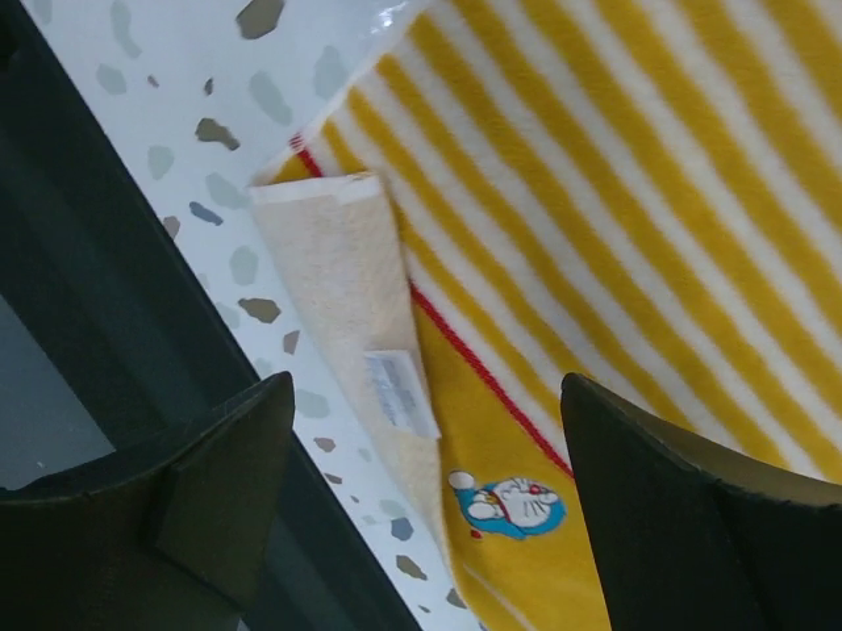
Operator: Compute the distance between the fingertips and the striped towel at <612, 174>.
A: 3.6 in B: 1.7 in
Robot: A
